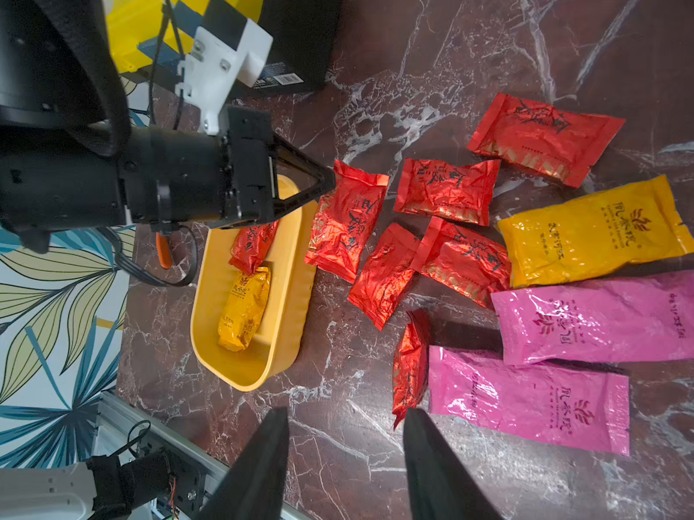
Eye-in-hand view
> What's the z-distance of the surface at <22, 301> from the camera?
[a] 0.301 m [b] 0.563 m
b
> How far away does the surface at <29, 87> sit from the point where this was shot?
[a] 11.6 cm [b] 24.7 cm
a
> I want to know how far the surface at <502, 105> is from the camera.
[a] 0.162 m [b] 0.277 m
b
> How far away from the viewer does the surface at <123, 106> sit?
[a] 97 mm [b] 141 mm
b
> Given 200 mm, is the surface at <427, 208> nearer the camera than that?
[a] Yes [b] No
b
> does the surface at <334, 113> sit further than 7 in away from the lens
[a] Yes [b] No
a
